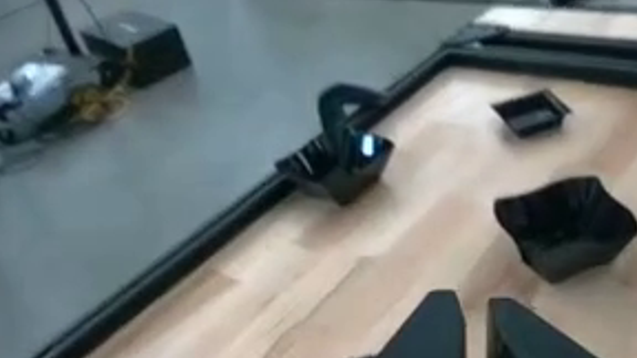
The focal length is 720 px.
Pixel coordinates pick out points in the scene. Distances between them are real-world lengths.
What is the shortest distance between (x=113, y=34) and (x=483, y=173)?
316.9 cm

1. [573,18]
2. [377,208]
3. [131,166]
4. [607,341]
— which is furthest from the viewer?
[131,166]

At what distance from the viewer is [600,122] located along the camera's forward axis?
0.652 meters

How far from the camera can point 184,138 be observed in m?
2.897

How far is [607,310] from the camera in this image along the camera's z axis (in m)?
0.456

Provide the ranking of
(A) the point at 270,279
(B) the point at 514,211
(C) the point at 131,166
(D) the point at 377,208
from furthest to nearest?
(C) the point at 131,166 → (D) the point at 377,208 → (A) the point at 270,279 → (B) the point at 514,211

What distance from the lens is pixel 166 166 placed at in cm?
273.5

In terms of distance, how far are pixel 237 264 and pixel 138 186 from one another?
212.4 centimetres

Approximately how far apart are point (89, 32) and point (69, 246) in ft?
5.009

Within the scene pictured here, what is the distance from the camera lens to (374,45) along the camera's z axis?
3214mm

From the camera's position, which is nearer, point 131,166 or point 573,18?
point 573,18

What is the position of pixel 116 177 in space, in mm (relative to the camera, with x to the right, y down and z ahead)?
(-734, -2, 2762)

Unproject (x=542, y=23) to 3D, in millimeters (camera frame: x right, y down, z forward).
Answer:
(275, -191, 855)

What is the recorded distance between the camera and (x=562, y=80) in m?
0.735

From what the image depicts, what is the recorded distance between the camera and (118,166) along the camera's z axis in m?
2.828

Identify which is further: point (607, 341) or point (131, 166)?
point (131, 166)

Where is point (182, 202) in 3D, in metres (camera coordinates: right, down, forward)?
(-0.447, 0.080, 2.489)

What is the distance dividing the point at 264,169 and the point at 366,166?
1.911 metres

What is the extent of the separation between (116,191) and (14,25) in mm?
1978

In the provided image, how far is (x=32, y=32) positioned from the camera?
4.014 metres

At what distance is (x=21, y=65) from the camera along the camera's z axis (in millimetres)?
3597

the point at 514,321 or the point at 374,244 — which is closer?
the point at 514,321

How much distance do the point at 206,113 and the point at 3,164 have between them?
0.846 metres
